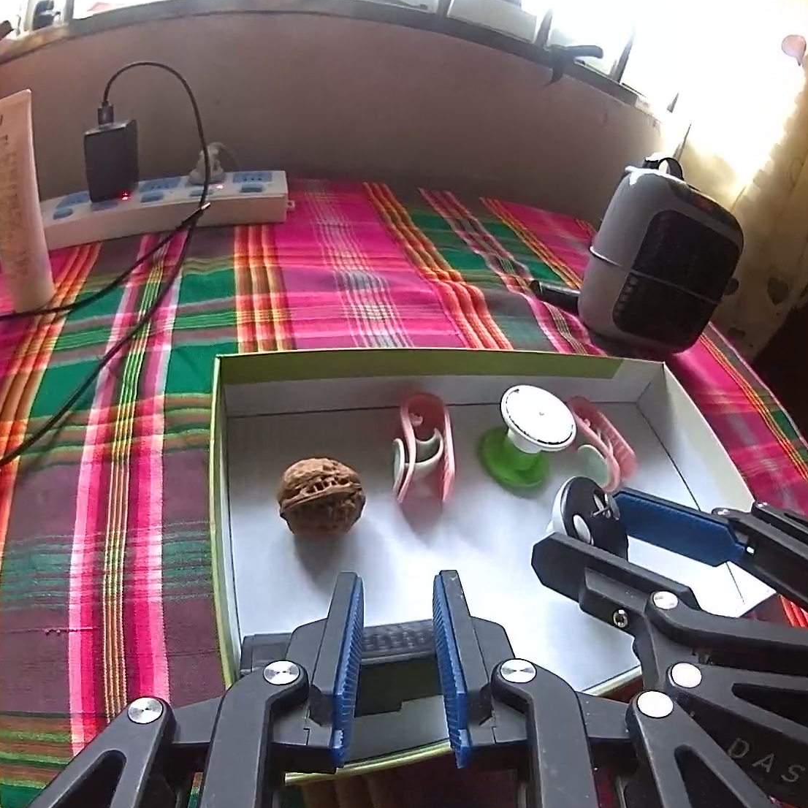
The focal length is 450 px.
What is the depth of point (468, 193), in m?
0.494
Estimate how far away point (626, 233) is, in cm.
23.3
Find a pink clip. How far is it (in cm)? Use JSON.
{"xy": [423, 446], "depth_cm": 18.0}
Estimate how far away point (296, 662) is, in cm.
8.4
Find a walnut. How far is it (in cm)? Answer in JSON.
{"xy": [321, 492], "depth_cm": 14.6}
